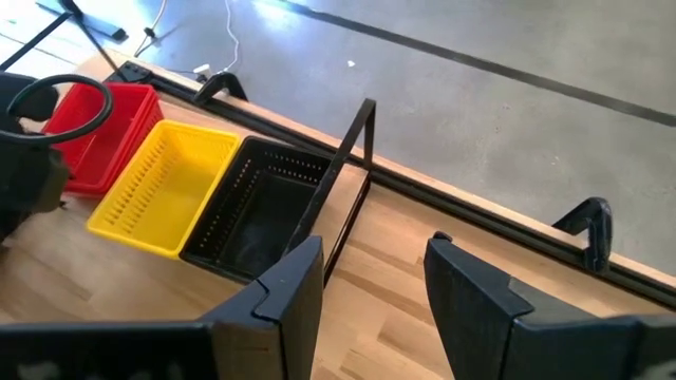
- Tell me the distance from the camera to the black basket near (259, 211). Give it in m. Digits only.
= 0.424
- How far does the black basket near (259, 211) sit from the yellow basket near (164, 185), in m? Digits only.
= 0.157
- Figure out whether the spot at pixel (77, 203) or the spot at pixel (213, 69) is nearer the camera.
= spot at pixel (77, 203)
